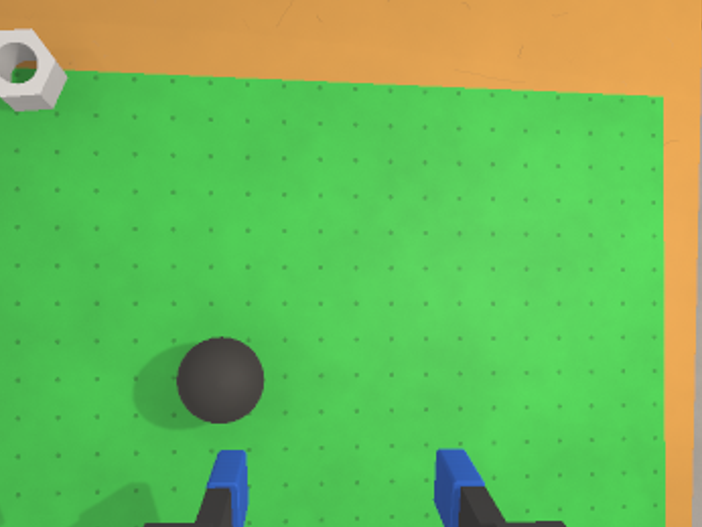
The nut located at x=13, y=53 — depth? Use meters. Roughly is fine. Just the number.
0.30
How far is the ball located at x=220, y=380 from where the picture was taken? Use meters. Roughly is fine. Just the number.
0.26
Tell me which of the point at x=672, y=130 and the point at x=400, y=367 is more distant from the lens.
point at x=672, y=130
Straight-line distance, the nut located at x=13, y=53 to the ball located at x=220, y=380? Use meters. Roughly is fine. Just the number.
0.23
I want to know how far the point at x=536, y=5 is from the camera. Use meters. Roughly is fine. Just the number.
0.39
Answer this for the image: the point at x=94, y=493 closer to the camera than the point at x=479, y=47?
yes
